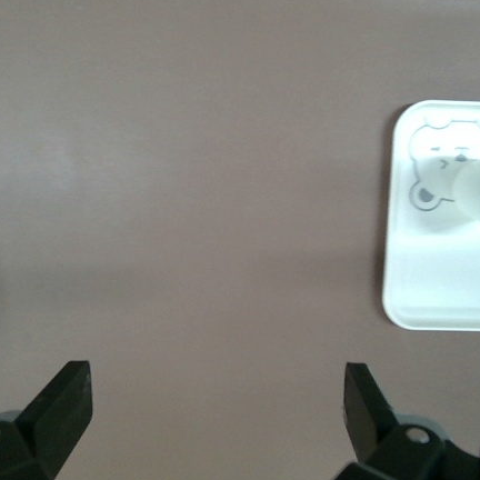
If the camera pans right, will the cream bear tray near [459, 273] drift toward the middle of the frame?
yes
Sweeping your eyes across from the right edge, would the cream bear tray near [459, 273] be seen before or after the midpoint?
before
